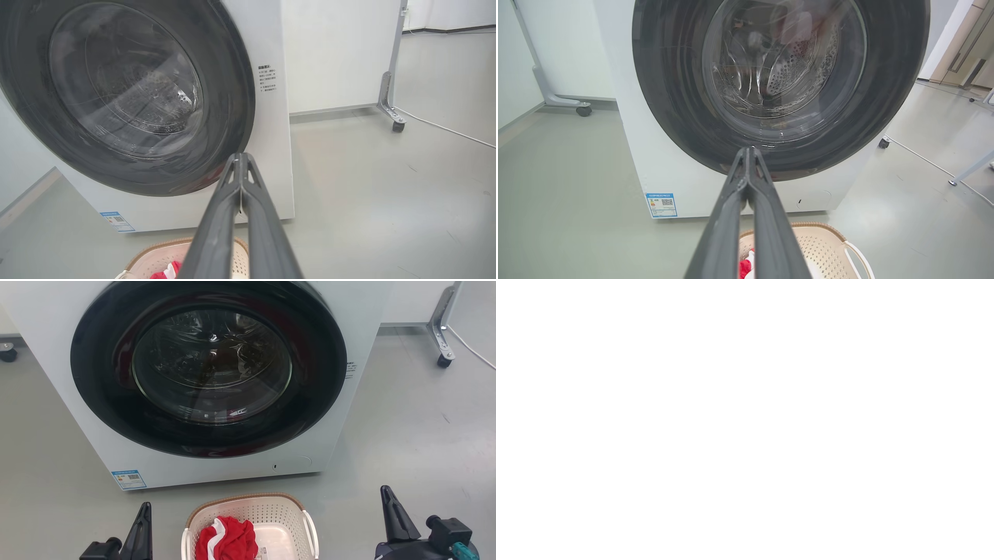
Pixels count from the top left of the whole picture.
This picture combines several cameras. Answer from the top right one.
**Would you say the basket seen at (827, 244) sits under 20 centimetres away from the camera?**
No.

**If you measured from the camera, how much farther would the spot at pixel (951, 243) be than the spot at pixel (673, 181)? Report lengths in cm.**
20.4

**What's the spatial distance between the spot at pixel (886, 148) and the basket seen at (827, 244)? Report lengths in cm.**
101.8

